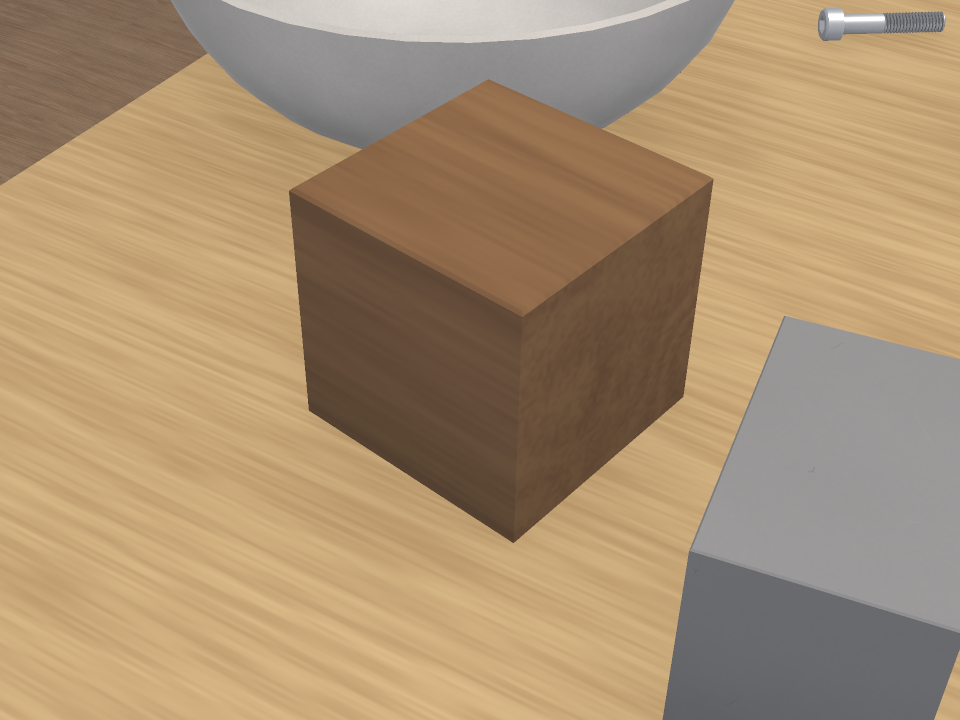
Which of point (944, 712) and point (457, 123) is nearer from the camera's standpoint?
point (944, 712)

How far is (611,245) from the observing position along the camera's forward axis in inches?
9.47

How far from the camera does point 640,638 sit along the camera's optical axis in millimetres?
245

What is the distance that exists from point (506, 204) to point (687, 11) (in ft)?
0.297

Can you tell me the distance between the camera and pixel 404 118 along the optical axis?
31.4cm

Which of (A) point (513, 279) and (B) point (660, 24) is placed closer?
(A) point (513, 279)

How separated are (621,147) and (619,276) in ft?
0.103

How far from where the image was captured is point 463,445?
0.839 ft

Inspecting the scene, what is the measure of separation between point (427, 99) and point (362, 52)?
18mm

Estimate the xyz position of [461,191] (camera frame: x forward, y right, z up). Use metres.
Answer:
(0.253, -0.003, 0.030)

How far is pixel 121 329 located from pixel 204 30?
0.237ft

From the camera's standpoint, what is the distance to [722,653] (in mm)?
201

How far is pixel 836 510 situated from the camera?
7.74 inches

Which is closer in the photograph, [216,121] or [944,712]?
[944,712]

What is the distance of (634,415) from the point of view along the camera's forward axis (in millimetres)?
277

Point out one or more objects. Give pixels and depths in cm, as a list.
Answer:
- bolt [876,23]: 41.0 cm

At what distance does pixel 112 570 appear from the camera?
10.06 inches

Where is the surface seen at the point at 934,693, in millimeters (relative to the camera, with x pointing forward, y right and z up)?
(189, 61, -45)
